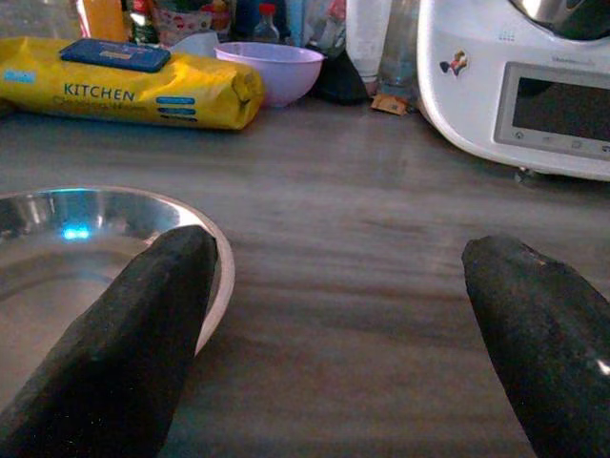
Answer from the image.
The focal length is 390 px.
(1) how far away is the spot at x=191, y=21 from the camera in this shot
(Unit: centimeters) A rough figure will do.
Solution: 51 centimeters.
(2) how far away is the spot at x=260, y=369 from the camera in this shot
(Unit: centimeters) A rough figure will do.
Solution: 14 centimeters.
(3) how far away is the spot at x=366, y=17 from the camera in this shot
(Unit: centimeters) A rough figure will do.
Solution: 52 centimeters.
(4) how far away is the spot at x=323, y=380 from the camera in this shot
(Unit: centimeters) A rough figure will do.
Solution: 14 centimeters.
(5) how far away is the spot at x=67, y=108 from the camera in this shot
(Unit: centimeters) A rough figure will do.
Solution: 34 centimeters.
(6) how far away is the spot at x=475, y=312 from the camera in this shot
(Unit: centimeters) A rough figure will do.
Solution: 9 centimeters.
